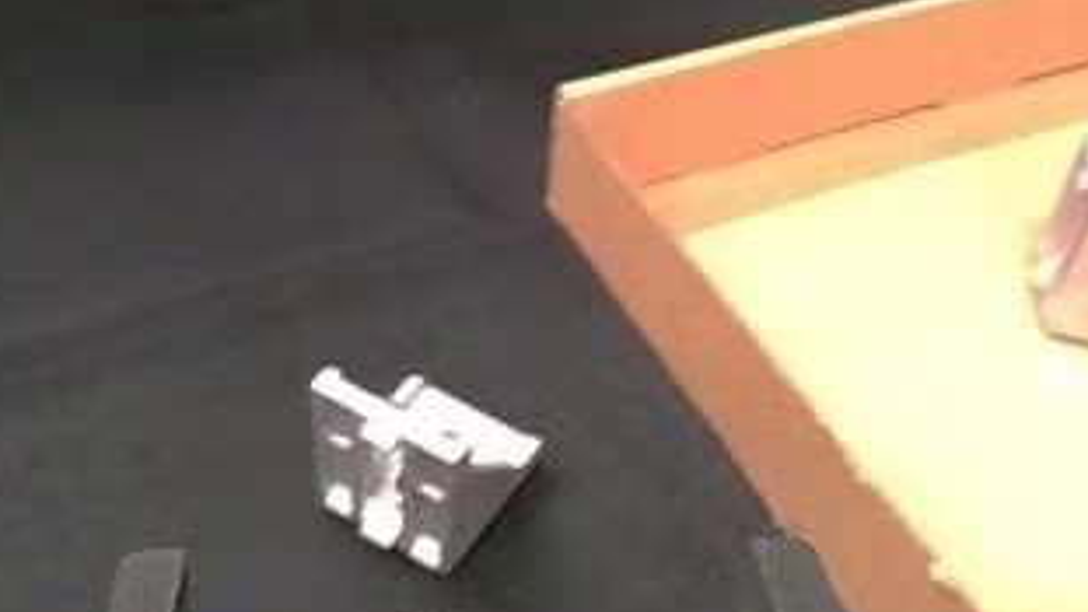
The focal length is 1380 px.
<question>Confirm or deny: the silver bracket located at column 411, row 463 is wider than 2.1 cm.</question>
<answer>yes</answer>
